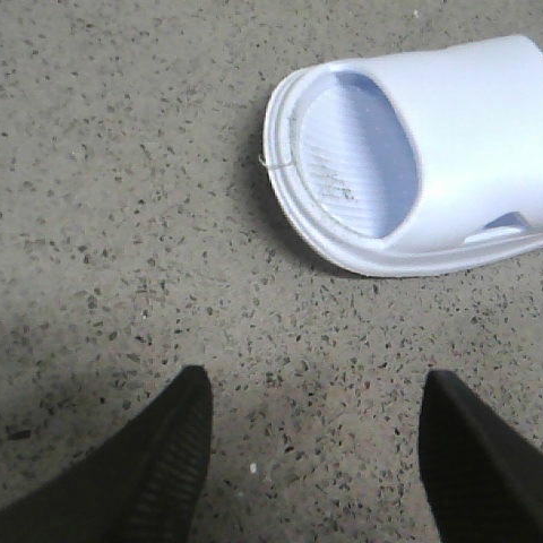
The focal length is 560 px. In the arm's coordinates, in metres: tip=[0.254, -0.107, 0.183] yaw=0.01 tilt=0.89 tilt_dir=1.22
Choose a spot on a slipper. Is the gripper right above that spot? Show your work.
Slipper: at (430, 163)
Spot straight below the gripper: (220, 445)
Error right in the picture: about 0.051 m
Error up in the picture: about 0.091 m
Picture right, in the arm's axes = (cos(yaw), sin(yaw)) = (cos(0.01), sin(0.01)) = (1.000, 0.010)
Picture up, in the arm's axes = (-sin(yaw), cos(yaw)) = (-0.010, 1.000)
Move = error right * picture right + error up * picture up = 0.051 * (1.000, 0.010) + 0.091 * (-0.010, 1.000) = (0.050, 0.092) m
New position = tip + move = (0.254, -0.107) + (0.050, 0.092) = (0.304, -0.015) m
Length of the move = sqrt(0.050^2 + 0.092^2) = 0.105 m
Lined up (within 0.02 m)? 0.105 >= 0.02, so no
